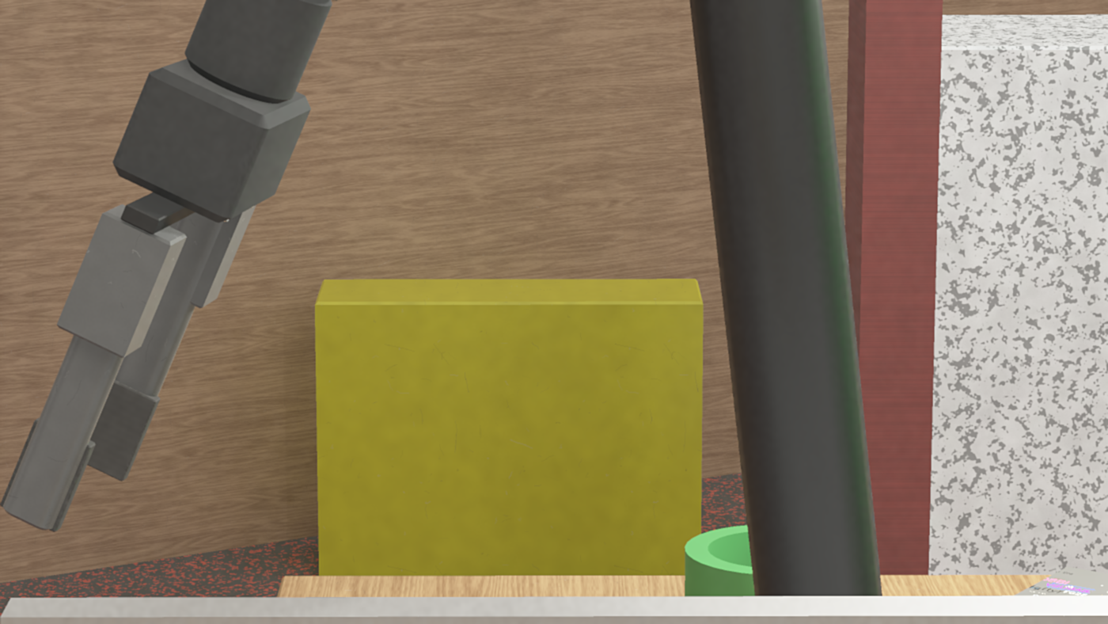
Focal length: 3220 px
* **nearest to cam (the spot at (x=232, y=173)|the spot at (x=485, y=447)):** the spot at (x=232, y=173)
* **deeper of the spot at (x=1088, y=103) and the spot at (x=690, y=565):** the spot at (x=1088, y=103)
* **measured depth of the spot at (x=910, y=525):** 3.15 metres
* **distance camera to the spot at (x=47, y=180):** 4.92 metres
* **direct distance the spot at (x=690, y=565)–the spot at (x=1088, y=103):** 2.27 metres
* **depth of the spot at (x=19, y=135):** 4.88 metres
